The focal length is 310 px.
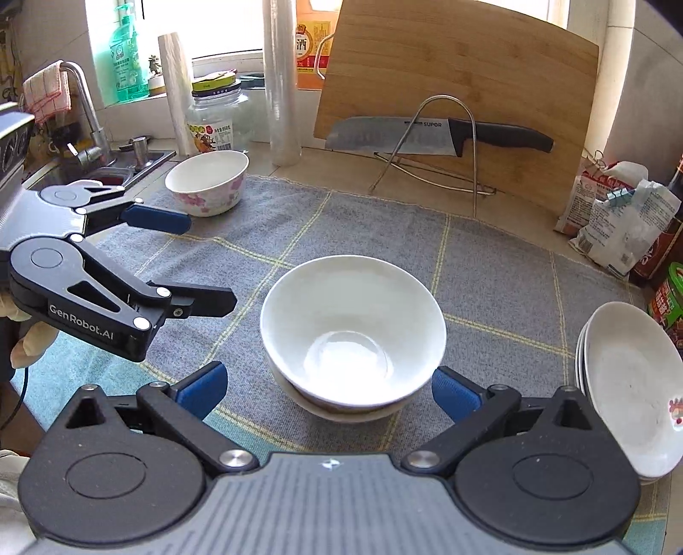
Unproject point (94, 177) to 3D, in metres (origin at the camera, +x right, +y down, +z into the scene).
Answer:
(-0.516, -0.250, 0.519)

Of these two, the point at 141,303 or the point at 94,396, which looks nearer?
the point at 94,396

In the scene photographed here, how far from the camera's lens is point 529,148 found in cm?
29.4

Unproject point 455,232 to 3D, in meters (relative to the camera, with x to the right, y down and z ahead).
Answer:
(0.149, -0.071, 0.354)

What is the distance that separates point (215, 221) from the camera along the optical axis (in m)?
0.358

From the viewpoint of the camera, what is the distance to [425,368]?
6.01 inches

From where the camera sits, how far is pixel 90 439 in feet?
0.163

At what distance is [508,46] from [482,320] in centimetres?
33.1

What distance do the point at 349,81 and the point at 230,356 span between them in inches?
14.39

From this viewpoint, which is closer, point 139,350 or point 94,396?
point 94,396

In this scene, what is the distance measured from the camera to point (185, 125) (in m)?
0.474

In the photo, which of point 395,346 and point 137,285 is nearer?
point 137,285

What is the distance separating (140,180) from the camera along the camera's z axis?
466 millimetres

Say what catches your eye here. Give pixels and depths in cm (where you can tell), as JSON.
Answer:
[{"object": "flower-patterned bowl", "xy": [208, 182]}, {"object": "grey checked mat", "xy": [491, 265], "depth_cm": 31.8}, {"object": "stacked white bowls", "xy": [352, 337], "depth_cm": 20.1}, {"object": "black-handled knife", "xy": [436, 135], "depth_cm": 33.4}, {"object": "bamboo cutting board", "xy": [461, 73], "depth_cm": 29.3}]

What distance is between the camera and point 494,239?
348 millimetres

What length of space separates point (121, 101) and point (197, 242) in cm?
64.0

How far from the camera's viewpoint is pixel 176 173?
1.184 feet

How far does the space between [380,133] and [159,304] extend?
34.3cm
